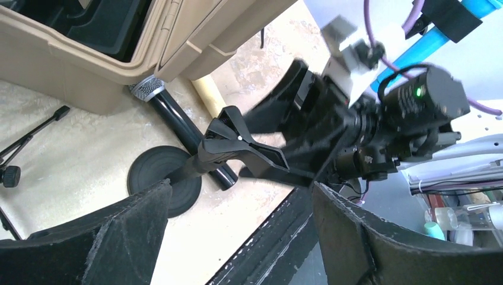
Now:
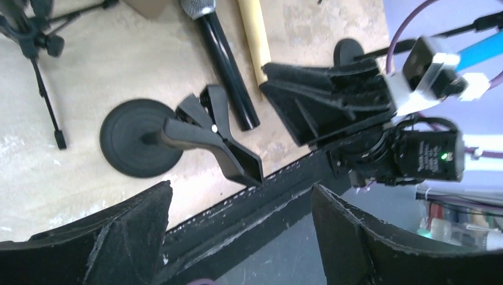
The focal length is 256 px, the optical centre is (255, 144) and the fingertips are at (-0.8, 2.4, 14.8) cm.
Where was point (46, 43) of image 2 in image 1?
[1, 176]
